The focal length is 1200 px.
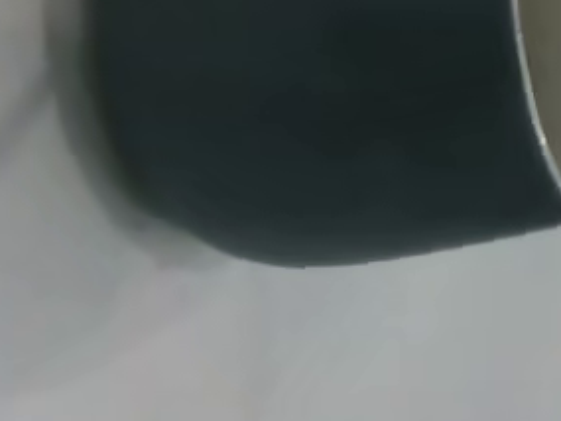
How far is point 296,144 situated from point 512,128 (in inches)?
1.57

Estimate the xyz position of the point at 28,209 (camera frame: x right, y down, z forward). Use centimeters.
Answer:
(-4.6, 0.0, 22.8)

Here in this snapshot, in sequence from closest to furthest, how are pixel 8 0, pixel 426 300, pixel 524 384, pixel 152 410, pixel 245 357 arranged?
pixel 8 0
pixel 152 410
pixel 245 357
pixel 426 300
pixel 524 384

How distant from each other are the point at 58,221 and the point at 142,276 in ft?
0.09

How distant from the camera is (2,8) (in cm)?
22.6

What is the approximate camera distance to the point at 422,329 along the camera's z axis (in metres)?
0.38

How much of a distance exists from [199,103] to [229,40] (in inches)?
0.55

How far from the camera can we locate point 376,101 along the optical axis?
0.21 m

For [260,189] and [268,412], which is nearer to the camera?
[260,189]

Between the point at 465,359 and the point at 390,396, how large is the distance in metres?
0.06

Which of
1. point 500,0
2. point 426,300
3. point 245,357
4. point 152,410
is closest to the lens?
point 500,0

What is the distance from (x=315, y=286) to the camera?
1.048 ft

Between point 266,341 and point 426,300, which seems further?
point 426,300

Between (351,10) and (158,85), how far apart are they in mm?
41

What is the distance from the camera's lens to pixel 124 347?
25.0 cm

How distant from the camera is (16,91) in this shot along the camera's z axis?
0.23m

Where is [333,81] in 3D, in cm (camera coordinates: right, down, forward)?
(0.9, -2.3, 20.9)

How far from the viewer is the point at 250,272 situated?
29.1 cm

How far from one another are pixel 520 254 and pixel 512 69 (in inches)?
10.87

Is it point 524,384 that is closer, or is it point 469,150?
point 469,150

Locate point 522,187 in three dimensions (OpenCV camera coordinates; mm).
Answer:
(43, -4, 213)

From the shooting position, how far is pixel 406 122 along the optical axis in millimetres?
208

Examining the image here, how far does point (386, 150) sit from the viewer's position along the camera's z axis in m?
0.21
